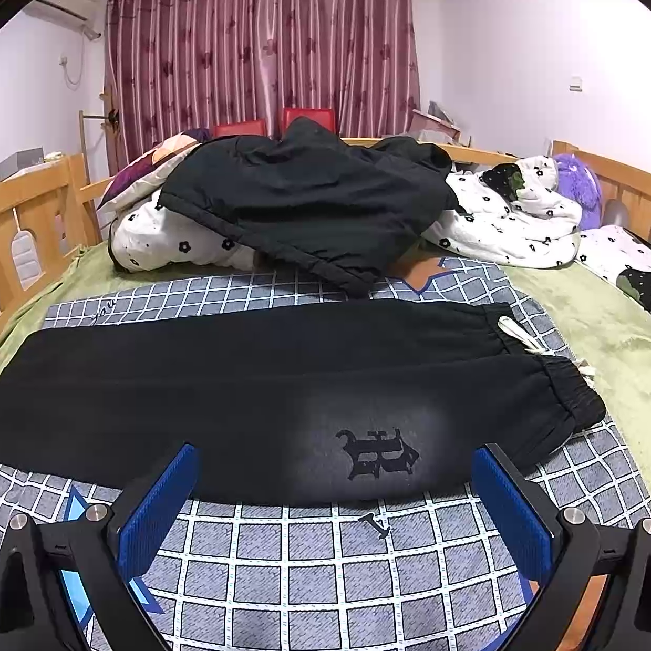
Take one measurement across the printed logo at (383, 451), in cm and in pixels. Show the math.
Actual span ≈ 6.3 cm
Edges: (347, 454), (416, 450)
Span in pixels = sqrt((416 - 347)^2 + (454 - 450)^2) = 69 px
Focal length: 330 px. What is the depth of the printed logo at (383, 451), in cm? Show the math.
Distance = focal length * actual span / span in pixels = 330 * 6.3 / 69 = 30.1 cm
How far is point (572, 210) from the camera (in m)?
0.757
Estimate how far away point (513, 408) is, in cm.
30.3
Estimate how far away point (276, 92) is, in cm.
167.9
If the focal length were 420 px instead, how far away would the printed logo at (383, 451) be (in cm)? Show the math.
Distance = focal length * actual span / span in pixels = 420 * 6.3 / 69 = 38.3 cm
